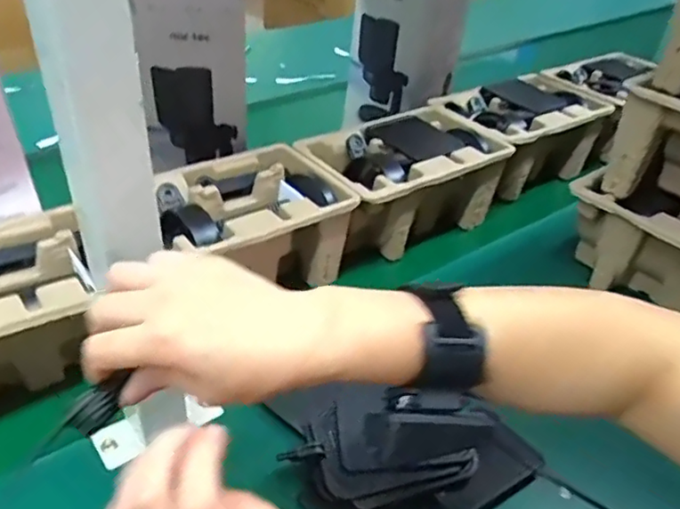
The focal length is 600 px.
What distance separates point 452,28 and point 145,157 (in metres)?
0.70

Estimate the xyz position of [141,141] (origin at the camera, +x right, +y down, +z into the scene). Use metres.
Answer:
(-0.110, -0.062, 0.330)

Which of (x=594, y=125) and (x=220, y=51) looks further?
(x=594, y=125)

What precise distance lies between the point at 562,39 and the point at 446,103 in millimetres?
1350

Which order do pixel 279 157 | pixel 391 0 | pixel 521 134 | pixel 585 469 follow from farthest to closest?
1. pixel 391 0
2. pixel 521 134
3. pixel 279 157
4. pixel 585 469

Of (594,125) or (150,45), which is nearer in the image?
(150,45)

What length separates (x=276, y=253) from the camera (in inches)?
24.67

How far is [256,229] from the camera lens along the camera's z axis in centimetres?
54.7

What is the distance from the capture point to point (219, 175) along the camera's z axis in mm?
634

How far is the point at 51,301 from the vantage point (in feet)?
1.46

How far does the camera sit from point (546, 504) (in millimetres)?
430

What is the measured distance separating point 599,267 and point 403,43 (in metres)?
0.43

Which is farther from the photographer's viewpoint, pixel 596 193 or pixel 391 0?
pixel 391 0

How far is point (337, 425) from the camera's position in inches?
17.76

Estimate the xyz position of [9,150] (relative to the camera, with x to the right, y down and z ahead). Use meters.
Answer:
(-0.282, -0.088, 0.505)

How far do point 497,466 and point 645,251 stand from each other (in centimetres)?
30.6

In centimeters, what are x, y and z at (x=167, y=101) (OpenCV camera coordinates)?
(-19.7, -17.3, 68.6)

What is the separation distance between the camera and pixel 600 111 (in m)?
0.84

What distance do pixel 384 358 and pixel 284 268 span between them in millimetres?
356

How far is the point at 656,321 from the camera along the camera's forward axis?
33.0 cm

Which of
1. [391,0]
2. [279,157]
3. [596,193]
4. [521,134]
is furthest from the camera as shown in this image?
[391,0]

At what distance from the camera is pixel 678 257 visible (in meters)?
0.58

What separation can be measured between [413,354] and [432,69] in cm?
70.2
